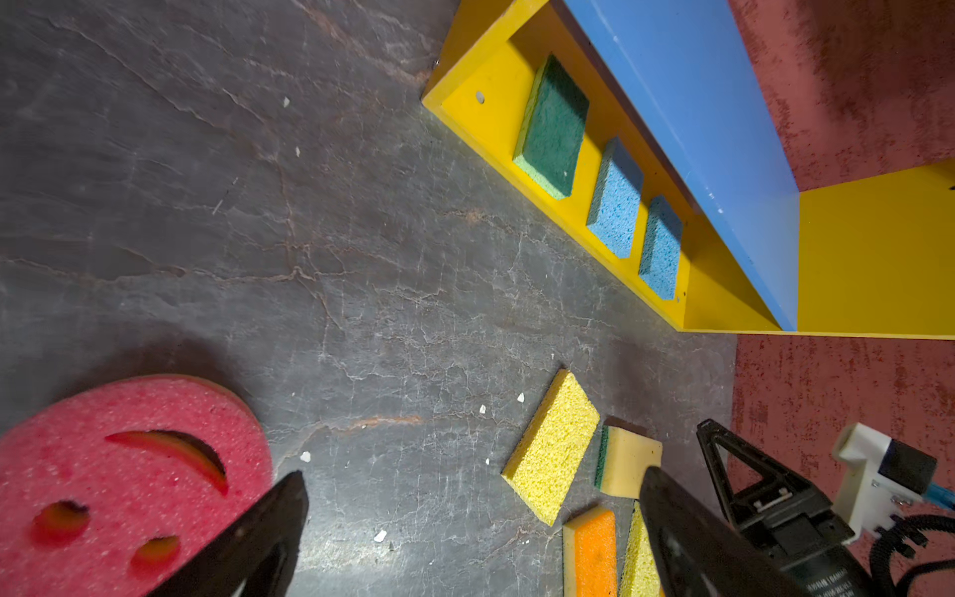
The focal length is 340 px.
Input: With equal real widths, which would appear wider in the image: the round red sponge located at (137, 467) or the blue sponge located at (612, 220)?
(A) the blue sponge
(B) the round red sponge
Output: B
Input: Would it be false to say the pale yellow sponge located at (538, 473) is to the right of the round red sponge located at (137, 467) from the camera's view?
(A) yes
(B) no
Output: B
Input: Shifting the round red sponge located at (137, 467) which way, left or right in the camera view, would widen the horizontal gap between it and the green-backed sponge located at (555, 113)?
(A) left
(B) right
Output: A
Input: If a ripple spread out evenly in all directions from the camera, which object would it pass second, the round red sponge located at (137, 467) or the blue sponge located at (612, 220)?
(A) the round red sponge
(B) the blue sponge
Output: B
